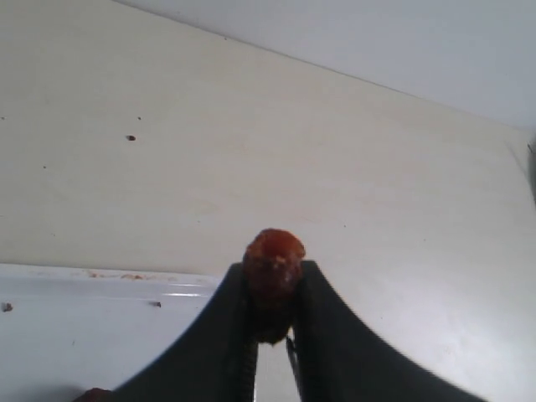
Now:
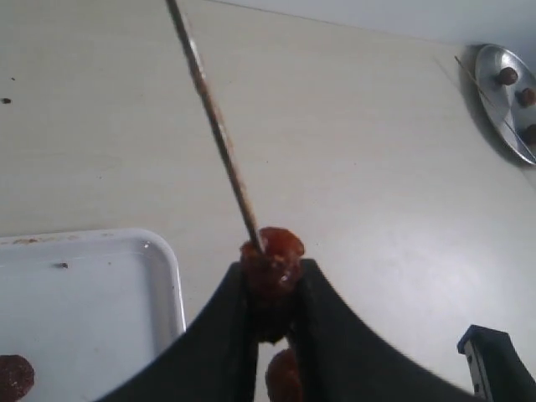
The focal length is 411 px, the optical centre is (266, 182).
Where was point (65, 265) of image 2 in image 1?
[159, 305]
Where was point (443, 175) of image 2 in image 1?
[504, 263]
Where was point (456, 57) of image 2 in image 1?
[529, 145]
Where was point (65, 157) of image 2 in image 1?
[173, 198]
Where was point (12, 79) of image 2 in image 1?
[139, 118]
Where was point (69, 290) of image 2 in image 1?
[158, 329]
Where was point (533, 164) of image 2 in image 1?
out of view
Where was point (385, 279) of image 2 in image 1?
[441, 364]
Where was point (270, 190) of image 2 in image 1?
[344, 255]
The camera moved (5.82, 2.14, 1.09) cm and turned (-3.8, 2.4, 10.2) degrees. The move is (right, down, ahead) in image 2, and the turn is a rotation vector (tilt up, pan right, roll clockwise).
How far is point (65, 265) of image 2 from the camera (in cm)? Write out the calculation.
In image 1: (159, 305)
Lens distortion: small
Without the rotation = (159, 305) rotated by (3.8, -2.4, -10.2) degrees = (164, 295)
Disparity in x = 164 - 65 = 99 px
Pixels from centre = 164 - 266 = -102 px
Depth = (focal length × move right - pixels from centre × move ahead) / disparity = (411 × 5.82 - (-102) × 1.09) / 99 = (2392.02 - (-111.18)) / 99 = 2503.2 / 99 = 25.3 cm
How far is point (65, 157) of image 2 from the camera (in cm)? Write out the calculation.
In image 1: (173, 198)
Lens distortion: small
Without the rotation = (173, 198) rotated by (3.8, -2.4, -10.2) degrees = (157, 189)
Disparity in x = 157 - 65 = 92 px
Pixels from centre = 157 - 266 = -109 px
Depth = (focal length × move right - pixels from centre × move ahead) / disparity = (411 × 5.82 - (-109) × 1.09) / 92 = (2392.02 - (-118.81)) / 92 = 2510.83 / 92 = 27.3 cm
